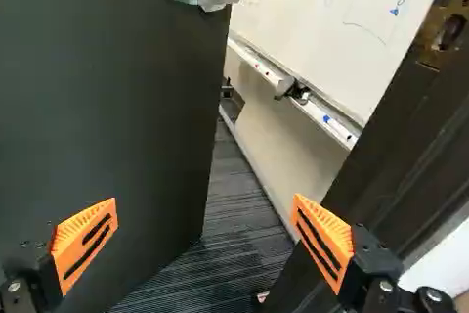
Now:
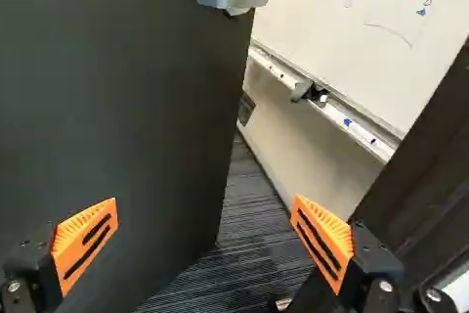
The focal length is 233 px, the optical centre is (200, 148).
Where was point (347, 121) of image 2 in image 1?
[326, 118]
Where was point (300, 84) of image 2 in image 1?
[283, 82]
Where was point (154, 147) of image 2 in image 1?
[132, 141]
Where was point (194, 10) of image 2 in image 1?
[169, 5]
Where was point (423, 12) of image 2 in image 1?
[396, 11]
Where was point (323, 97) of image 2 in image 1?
[305, 94]
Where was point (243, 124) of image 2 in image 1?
[233, 122]
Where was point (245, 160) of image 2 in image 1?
[232, 158]
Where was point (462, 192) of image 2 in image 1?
[411, 182]
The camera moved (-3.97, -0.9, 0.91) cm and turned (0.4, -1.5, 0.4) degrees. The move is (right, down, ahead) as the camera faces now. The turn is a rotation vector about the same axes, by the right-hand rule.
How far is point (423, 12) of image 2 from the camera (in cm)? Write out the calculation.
Same point in image 1: (396, 11)
Lens distortion: too large to triangulate
Estimated depth ≈ 52.5 cm
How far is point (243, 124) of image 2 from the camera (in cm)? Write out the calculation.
Same point in image 1: (233, 122)
Lens distortion: small
Without the rotation = (233, 122) rotated by (-0.4, 1.5, -0.4) degrees = (239, 123)
Parallax in x = 239 - 243 = -4 px, too small to triangulate
Estimated depth ≈ 185.2 cm
